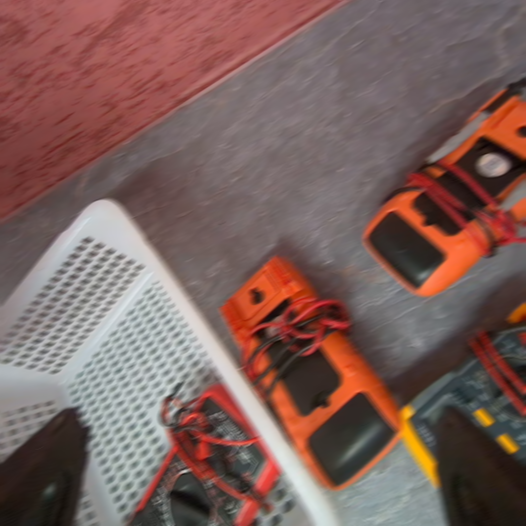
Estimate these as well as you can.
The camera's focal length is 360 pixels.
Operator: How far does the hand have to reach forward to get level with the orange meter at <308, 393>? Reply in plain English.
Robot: Looks like 12.8 cm.
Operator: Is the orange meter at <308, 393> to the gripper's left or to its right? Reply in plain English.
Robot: Right!
